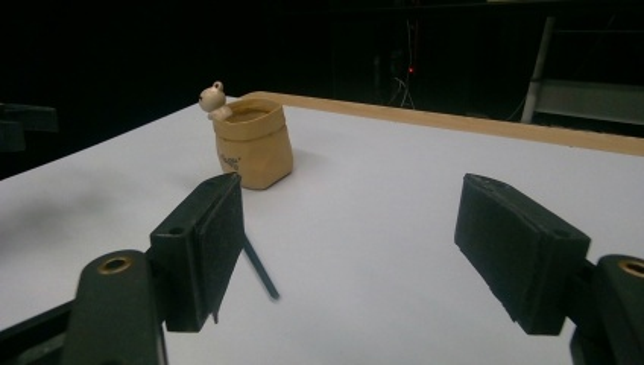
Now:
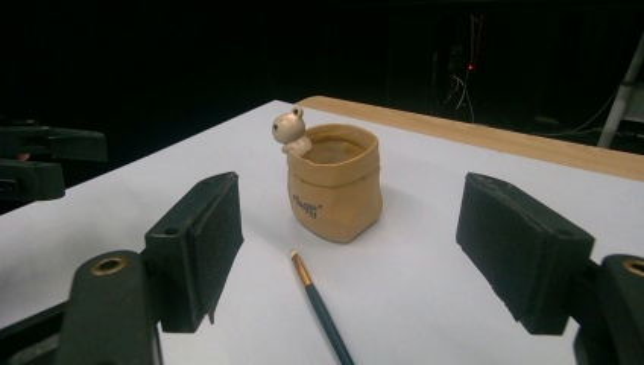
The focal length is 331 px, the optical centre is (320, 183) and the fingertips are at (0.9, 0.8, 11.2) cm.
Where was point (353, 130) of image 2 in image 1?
[266, 102]
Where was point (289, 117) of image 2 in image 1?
[211, 90]
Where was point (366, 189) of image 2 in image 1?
[275, 143]
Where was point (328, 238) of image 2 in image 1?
[249, 186]
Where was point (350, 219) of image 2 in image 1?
[264, 168]
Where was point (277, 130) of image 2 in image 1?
[202, 100]
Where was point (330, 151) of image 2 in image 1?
[247, 117]
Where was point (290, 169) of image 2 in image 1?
[217, 134]
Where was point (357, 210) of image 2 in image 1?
[269, 160]
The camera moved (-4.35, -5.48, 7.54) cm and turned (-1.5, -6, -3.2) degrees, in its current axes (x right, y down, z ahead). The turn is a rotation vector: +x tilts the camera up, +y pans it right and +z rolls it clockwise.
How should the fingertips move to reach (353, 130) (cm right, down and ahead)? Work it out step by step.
Match in image 1: (266, 102)
Lens distortion: small
Without the rotation = (266, 102) rotated by (1.5, 6, 3.2) degrees = (306, 92)
Parallax in x = 306 − 353 = -47 px
Pixels from centre = 306 − 320 = -14 px
Depth = (focal length × move right − pixels from centre × move ahead) / parallax = (331 × (-4.35) − (-14) × 7.54) / (-47) = (-1439.85 − (-105.56)) / (-47) = -1334.29 / (-47) = 28.4 cm
Right of the camera = (x − centre x) × depth / focal length = (353 − 320) × 28.4 / 331 = 2.8 cm
Down from the camera = (y − centre y) × depth / focal length = (130 − 183) × 28.4 / 331 = -4.5 cm
Offset = (right, down, depth) − fingertips = (2.8, -4.5, 28.4) − (0.9, 0.8, 11.2) = (1.9, -5.3, 17.2) cm
Between the fingers? no
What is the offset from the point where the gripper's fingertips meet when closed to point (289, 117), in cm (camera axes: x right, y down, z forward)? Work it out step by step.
Match in image 1: (211, 90)
Lens distortion: small
Without the rotation = (211, 90) rotated by (1.5, 6, 3.2) degrees = (253, 78)
Parallax in y = 78 − 117 = -39 px
Pixels from centre = 78 − 183 = -105 px
Depth = (focal length × move down − pixels from centre × move ahead) / parallax = (331 × (-5.48) − (-105) × 7.54) / (-39) = (-1813.88 − (-791.7)) / (-39) = -1022.18 / (-39) = 26.2 cm
Right of the camera = (x − centre x) × depth / focal length = (289 − 320) × 26.2 / 331 = -2.5 cm
Down from the camera = (y − centre y) × depth / focal length = (117 − 183) × 26.2 / 331 = -5.2 cm
Offset = (right, down, depth) − fingertips = (-2.5, -5.2, 26.2) − (0.9, 0.8, 11.2) = (-3.4, -6.0, 15.0) cm
Between the fingers? no
